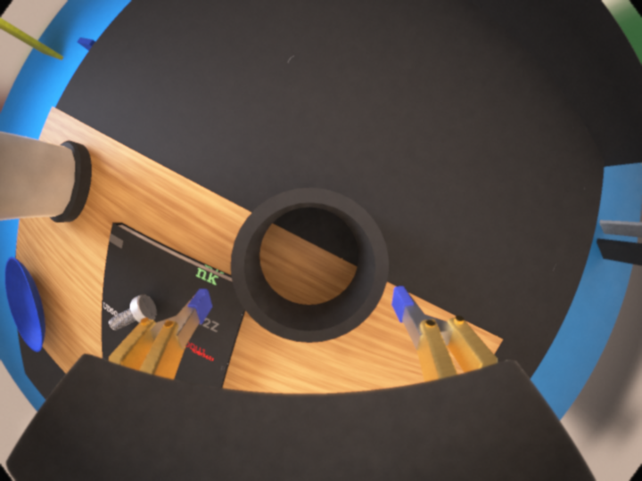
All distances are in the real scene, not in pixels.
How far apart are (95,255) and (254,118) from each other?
0.686ft

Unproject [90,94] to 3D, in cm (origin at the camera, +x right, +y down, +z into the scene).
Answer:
(-27.2, -17.2, 15.5)

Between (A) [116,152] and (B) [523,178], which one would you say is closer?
(A) [116,152]

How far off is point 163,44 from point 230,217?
215 mm

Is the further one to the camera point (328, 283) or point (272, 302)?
point (328, 283)

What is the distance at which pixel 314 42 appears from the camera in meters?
0.17

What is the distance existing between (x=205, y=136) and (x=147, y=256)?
0.11 m

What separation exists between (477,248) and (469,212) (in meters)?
0.03

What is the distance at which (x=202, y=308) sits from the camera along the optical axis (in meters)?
0.11

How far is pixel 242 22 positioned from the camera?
6.39 inches

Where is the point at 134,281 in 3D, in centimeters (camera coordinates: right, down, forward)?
(-16.0, 3.5, 16.3)

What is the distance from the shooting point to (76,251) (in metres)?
0.17

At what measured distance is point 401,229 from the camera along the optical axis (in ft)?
0.62

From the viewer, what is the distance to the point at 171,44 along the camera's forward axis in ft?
0.52

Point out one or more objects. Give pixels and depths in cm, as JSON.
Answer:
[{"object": "bolt", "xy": [138, 310], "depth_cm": 14.3}, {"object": "book", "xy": [168, 296], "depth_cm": 16.6}]

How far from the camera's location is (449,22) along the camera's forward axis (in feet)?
0.56

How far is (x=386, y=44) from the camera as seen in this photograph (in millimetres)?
172

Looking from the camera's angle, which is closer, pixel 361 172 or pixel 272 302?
pixel 272 302
